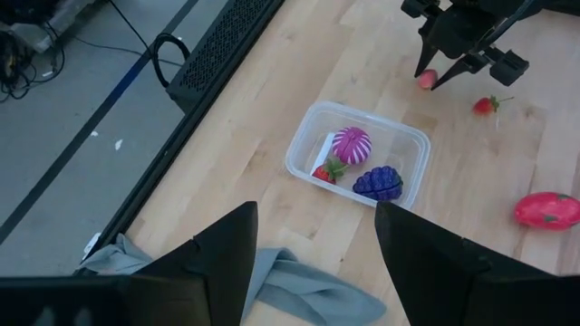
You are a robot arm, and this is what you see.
[request] From the middle of the image, which direction, left or right, should a sideways sweep go so that it reaches the border having never met the larger red-pink fruit at [546, 209]?
[reply] left
[request] To set a cup at the far right of the pair in the image, next to which object should it go, the larger red-pink fruit at [546, 209] or the striped magenta fruit at [351, 141]?
[reply] the larger red-pink fruit
[request] Would shifting the gripper slightly leftward, as seen by the camera, bring it nearer to the striped magenta fruit at [351, 141]?
[reply] no
